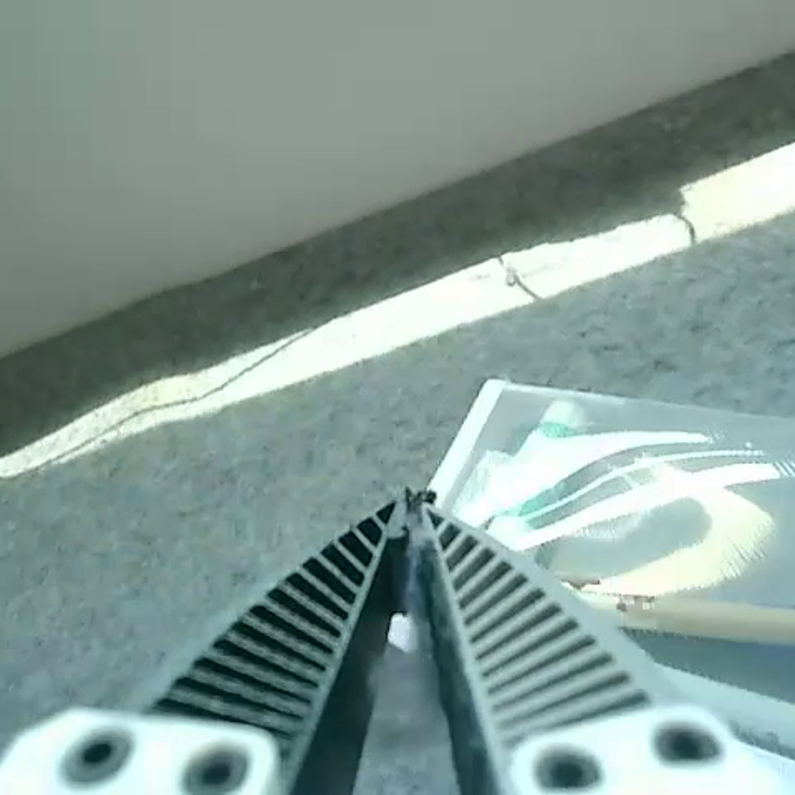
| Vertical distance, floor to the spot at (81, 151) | 4.0 inches |
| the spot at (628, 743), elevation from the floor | 6.6 inches |
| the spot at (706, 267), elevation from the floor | 0.0 inches |
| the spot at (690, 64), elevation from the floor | 0.7 inches |
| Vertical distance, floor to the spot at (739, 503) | 0.0 inches |
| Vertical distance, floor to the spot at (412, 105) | 2.2 inches |
